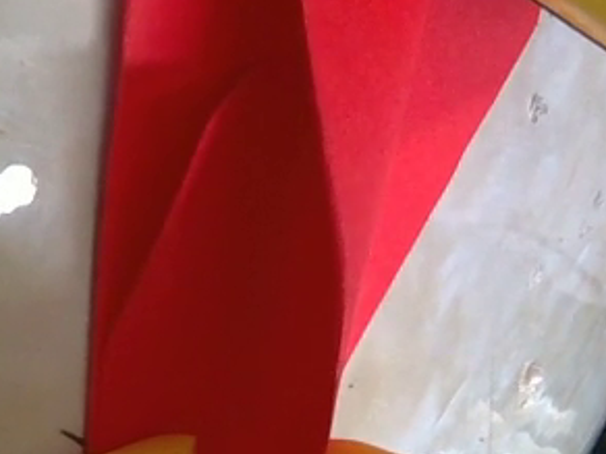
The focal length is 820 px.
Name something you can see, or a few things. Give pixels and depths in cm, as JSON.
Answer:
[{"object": "paper", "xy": [225, 195], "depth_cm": 8.2}]

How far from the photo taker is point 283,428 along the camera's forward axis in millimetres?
90

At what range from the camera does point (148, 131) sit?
0.244 feet

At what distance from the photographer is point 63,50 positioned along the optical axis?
0.066m

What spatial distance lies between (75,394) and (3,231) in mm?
22

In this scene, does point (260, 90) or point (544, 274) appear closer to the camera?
point (260, 90)

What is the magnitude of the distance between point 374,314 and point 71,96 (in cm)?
7.8

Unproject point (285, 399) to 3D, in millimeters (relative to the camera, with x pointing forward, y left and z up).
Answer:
(89, 2, -18)

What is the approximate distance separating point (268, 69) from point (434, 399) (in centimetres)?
11.1

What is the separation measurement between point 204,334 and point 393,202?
4.4 centimetres

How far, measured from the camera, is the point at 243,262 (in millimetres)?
85

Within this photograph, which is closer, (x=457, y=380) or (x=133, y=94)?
(x=133, y=94)

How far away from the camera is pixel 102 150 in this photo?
0.073 metres

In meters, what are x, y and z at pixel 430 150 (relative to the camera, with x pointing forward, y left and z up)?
(0.125, -0.019, 0.012)

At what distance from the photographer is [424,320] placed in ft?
0.508

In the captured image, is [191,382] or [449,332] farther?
[449,332]

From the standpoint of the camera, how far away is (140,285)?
0.264ft

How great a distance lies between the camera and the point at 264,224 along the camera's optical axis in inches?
3.34
